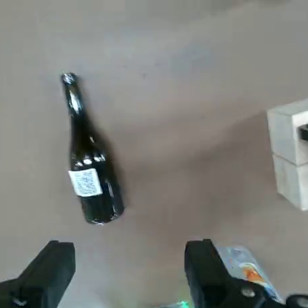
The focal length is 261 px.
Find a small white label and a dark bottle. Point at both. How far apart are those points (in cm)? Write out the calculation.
Small white label: at (86, 182), depth ≈ 49.0 cm
Dark bottle: at (98, 202), depth ≈ 50.3 cm
Offset across the image ≈ 4.4 cm
Depth offset = 50.3 − 49.0 = 1.3 cm
Straight-line distance = √(offset across the image² + depth offset²) = √(4.4² + 1.3²) = 4.6 cm
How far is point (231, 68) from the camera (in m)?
0.524
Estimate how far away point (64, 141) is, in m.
0.550
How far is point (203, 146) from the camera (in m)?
0.569
